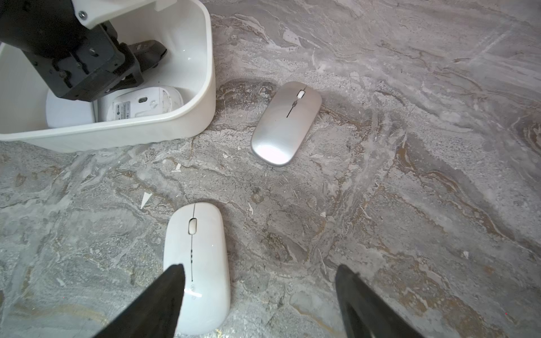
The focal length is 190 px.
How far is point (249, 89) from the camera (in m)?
0.27
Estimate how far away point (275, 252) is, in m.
0.20
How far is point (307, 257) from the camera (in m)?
0.20
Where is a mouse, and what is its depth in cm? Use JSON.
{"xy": [288, 116], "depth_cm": 22.2}
